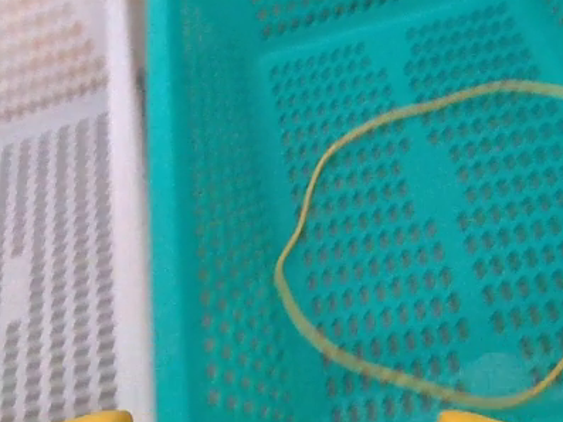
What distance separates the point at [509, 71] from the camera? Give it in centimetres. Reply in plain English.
The z-distance from the camera to the point at [509, 71] is 35.1 cm.
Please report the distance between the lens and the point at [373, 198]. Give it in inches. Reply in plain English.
Along the camera's viewing axis, the point at [373, 198] is 13.1 in out.
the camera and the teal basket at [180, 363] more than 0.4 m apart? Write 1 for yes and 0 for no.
0
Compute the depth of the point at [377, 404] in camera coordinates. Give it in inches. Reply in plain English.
The camera is separated from the point at [377, 404] by 10.7 in.
